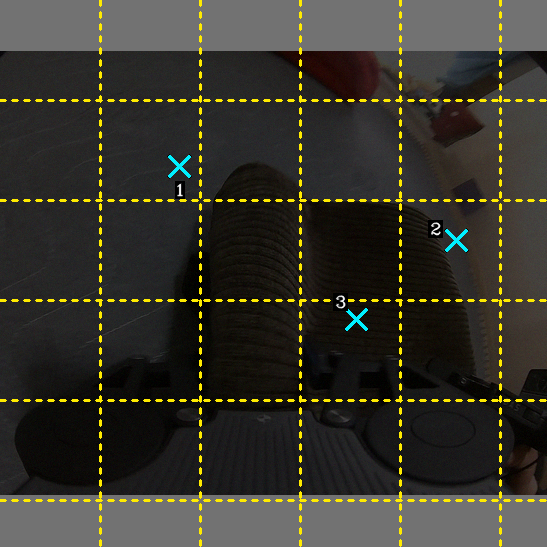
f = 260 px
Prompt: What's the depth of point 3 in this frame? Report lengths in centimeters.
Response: 16.0

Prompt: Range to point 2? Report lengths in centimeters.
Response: 83.8

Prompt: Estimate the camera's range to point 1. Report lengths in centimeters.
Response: 20.4

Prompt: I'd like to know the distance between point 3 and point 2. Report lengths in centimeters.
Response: 99.9

